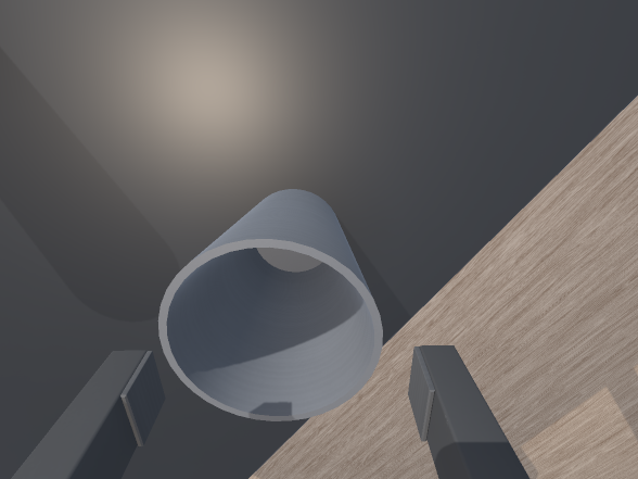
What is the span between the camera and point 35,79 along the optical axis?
0.20 m

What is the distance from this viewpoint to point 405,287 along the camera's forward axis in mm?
240

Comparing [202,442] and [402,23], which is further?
[202,442]

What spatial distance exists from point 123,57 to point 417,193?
0.577 feet

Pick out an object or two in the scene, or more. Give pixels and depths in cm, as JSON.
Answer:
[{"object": "cup", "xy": [273, 314], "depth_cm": 19.6}]

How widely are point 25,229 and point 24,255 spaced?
20 mm

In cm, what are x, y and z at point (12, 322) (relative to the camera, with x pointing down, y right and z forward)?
(5.9, -21.9, 25.8)

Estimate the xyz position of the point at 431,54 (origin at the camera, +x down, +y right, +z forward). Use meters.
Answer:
(-0.094, 0.058, 0.187)

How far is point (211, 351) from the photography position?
15.5cm

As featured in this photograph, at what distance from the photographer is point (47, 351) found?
26.8 centimetres

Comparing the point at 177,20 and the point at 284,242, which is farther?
the point at 177,20

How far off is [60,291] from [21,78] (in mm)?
133

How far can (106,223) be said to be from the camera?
22.7 centimetres

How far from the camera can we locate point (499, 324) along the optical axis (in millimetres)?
1252

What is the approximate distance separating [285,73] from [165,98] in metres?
0.07

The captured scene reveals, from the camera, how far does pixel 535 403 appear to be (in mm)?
1394

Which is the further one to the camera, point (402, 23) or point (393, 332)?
point (393, 332)

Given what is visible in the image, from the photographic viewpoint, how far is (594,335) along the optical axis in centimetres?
126.2
